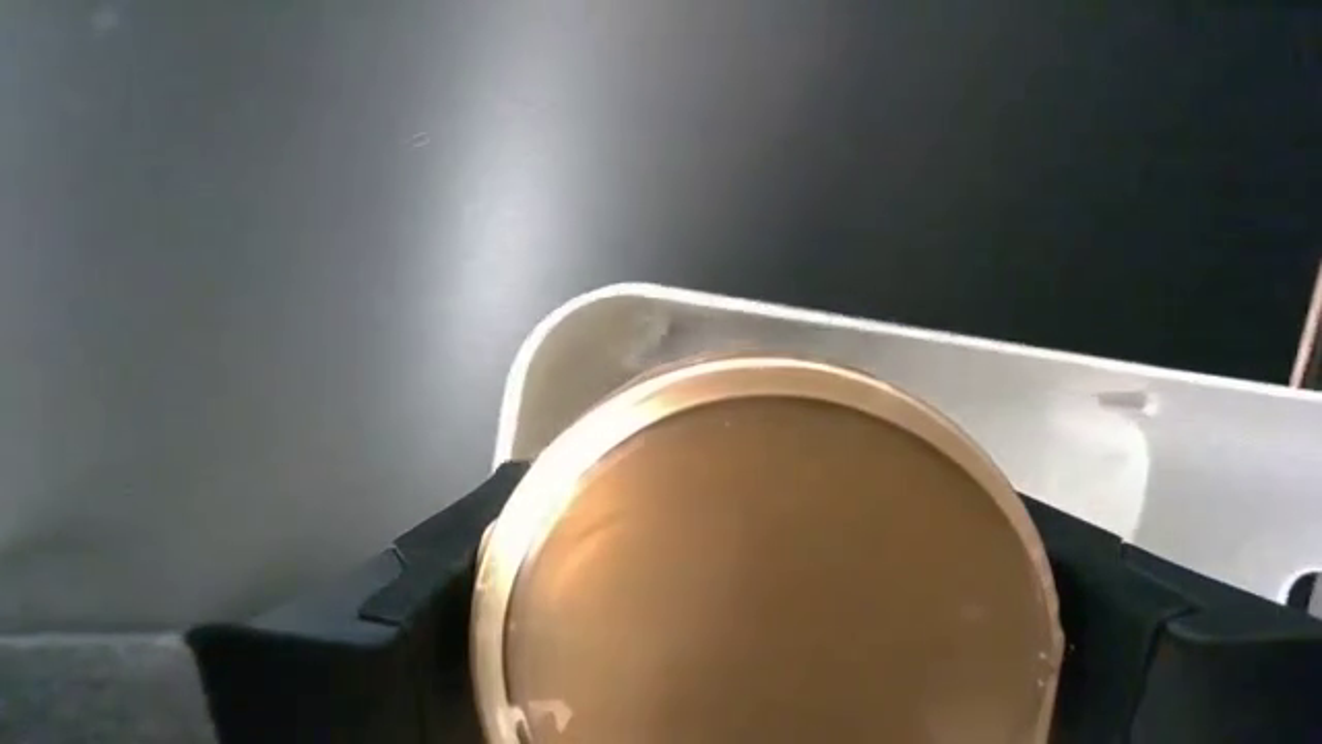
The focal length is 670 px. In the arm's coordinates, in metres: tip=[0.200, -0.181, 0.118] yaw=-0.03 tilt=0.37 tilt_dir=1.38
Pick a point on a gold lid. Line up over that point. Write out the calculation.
Gold lid: pixel (765, 540)
Where the gripper would land: (728, 495)
Error right in the image: about -0.003 m
Error up in the image: about 0.002 m
Image right, in the arm's axes = (cos(yaw), sin(yaw)) = (cos(-0.03), sin(-0.03)) = (1.000, -0.030)
Image up, in the arm's axes = (-sin(yaw), cos(yaw)) = (0.030, 1.000)
Move = error right * image right + error up * image up = -0.003 * (1.000, -0.030) + 0.002 * (0.030, 1.000) = (-0.003, 0.002) m
New position = tip + move = (0.200, -0.181) + (-0.003, 0.002) = (0.197, -0.179) m
Distance to move = sqrt((-0.003)^2 + 0.002^2) = 0.004 m
Lined up already (within 0.02 m)? 0.004 < 0.02, so yes
